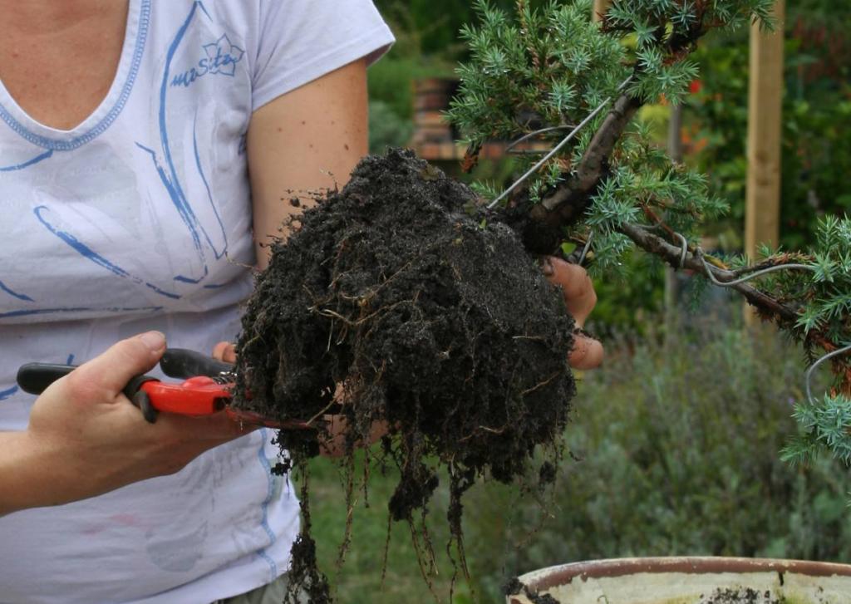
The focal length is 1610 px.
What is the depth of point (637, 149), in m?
1.166
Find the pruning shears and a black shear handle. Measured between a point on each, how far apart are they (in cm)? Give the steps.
Pruning shears: pixel (168, 396), depth ≈ 103.4 cm
Black shear handle: pixel (53, 372), depth ≈ 111.3 cm
Gap in the image plane ≈ 9.3 cm
Depth gap = 111.3 − 103.4 = 7.9 cm
Straight-line distance = √(gap in the image plane² + depth gap²) = √(9.3² + 7.9²) = 12.2 cm
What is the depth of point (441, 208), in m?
1.027
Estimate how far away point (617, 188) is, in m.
1.074
